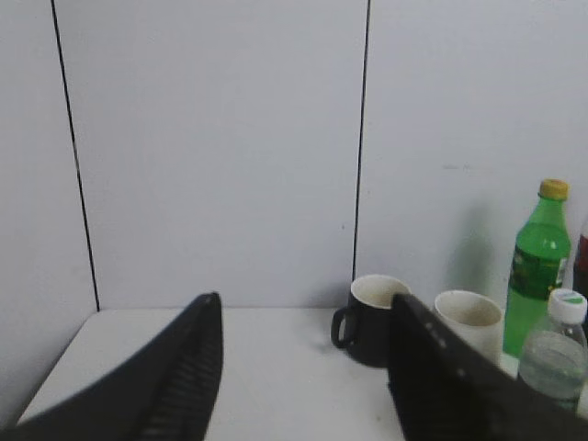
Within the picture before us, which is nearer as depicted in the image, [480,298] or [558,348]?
[558,348]

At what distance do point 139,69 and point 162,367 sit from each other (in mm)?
576

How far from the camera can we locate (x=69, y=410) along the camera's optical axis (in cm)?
7.0

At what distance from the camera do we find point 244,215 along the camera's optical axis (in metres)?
0.66

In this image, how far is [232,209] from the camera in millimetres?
657

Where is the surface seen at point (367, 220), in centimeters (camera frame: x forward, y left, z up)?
(67.5, -10.9, -2.2)

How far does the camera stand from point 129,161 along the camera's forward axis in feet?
2.06

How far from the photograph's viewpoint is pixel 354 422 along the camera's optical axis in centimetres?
50.5

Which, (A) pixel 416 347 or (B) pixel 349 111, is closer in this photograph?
(A) pixel 416 347

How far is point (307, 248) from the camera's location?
683 mm

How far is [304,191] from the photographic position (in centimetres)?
65.3

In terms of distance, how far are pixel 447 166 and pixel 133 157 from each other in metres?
0.44

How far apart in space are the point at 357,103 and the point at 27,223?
1.446ft

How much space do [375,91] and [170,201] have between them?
0.33 m

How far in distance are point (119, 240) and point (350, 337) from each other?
358 millimetres

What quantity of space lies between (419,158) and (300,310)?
0.29 meters

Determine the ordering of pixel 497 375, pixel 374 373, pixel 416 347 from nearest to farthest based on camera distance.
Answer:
pixel 497 375 → pixel 416 347 → pixel 374 373

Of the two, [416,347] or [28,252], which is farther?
[28,252]

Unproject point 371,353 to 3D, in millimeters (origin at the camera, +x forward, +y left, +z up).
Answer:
(584, -100, -191)

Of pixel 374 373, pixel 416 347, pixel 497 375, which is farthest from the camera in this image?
pixel 374 373

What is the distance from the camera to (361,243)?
0.69 meters

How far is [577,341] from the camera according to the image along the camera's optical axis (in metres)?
0.44

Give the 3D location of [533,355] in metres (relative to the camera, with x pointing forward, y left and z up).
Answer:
(0.462, -0.242, -0.152)
